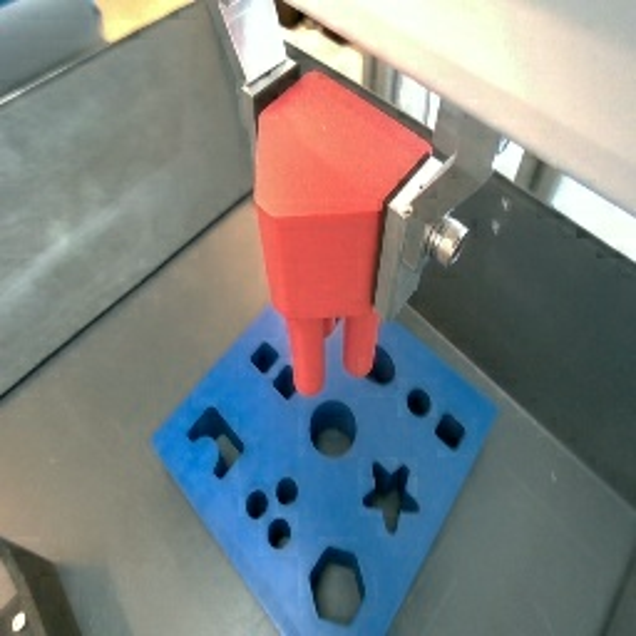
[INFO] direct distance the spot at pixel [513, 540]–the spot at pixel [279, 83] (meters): 0.36
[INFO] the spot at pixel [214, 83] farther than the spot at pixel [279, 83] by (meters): 0.40
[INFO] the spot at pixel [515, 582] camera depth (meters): 0.34
